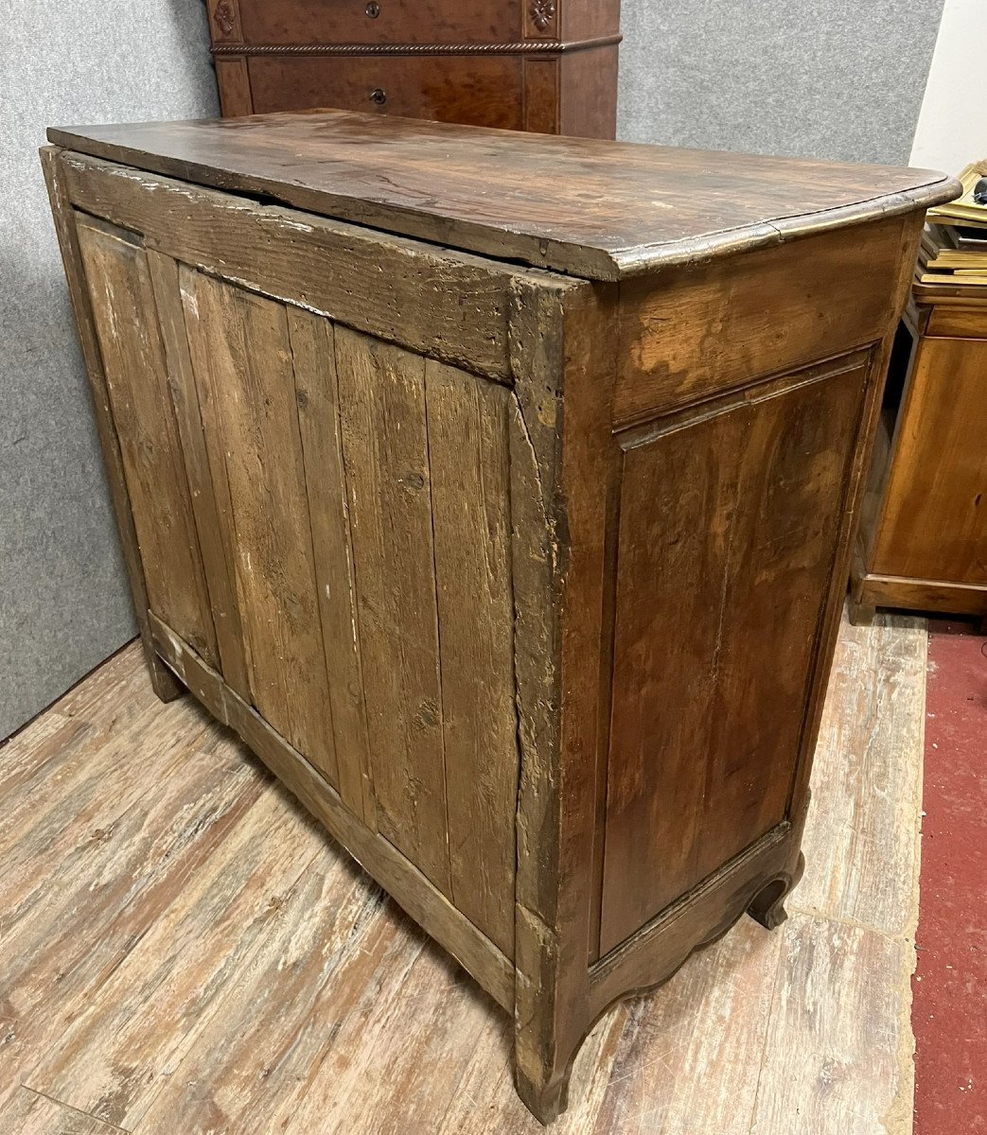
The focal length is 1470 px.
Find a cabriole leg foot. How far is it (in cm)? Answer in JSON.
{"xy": [775, 898], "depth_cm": 196.8}
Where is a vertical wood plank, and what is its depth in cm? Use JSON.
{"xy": [475, 641], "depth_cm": 153.4}
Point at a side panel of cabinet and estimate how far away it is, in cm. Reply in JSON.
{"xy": [719, 629], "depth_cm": 159.7}
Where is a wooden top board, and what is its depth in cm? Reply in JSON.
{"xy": [518, 185], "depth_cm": 153.7}
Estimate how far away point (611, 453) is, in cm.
137.7
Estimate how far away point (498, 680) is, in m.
1.52
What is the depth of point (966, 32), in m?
2.52
